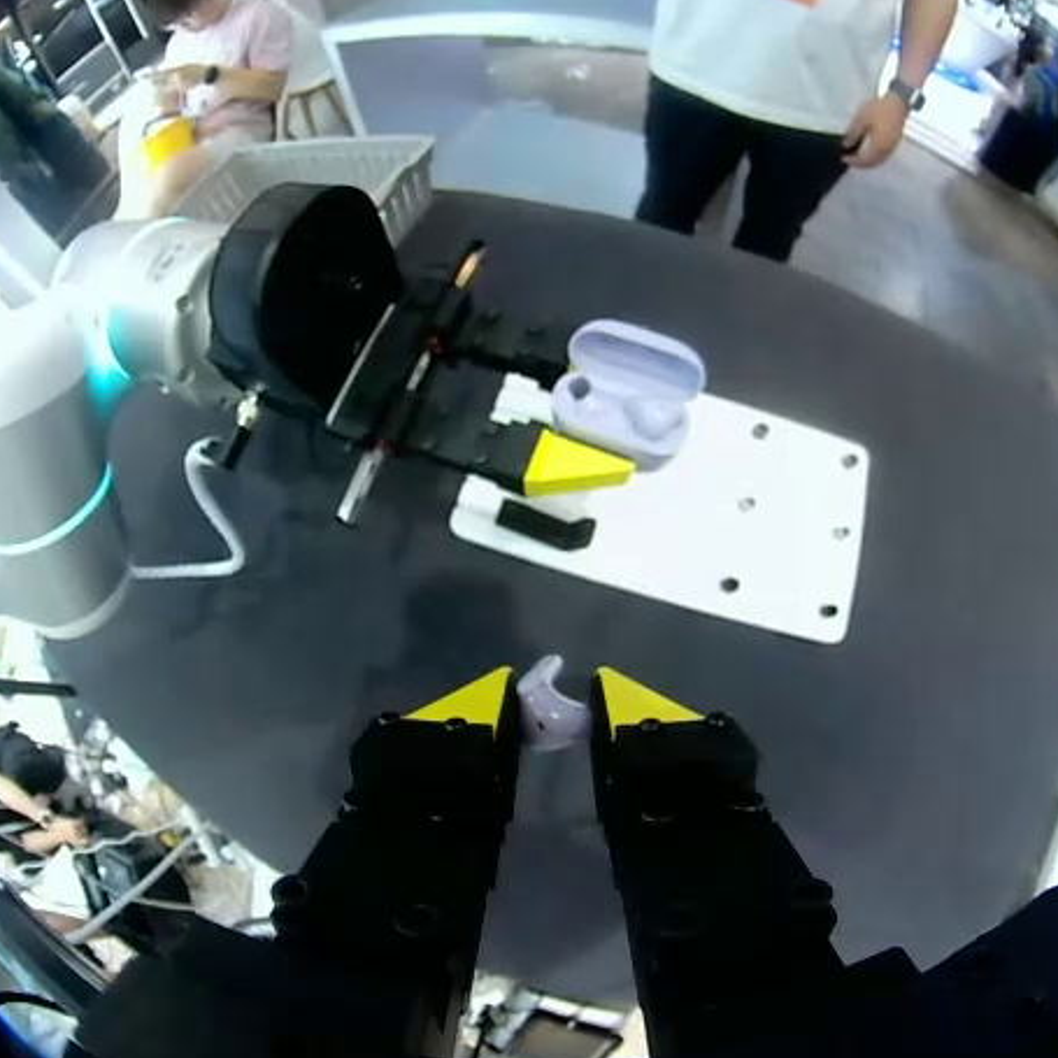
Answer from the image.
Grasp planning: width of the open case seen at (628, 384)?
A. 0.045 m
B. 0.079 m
A
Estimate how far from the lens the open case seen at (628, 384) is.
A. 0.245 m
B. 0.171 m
B
